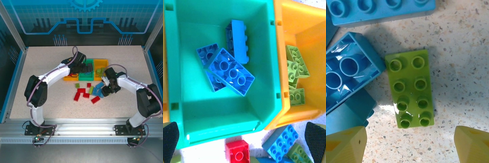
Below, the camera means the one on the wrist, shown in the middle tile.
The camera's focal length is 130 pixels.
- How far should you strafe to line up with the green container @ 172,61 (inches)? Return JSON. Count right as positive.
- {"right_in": -2.4}
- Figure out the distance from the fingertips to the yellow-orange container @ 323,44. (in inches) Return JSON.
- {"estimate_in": 8.2}
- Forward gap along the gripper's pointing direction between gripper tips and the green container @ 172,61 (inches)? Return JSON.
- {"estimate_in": 1.7}
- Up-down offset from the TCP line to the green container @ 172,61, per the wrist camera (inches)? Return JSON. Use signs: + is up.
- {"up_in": 1.4}
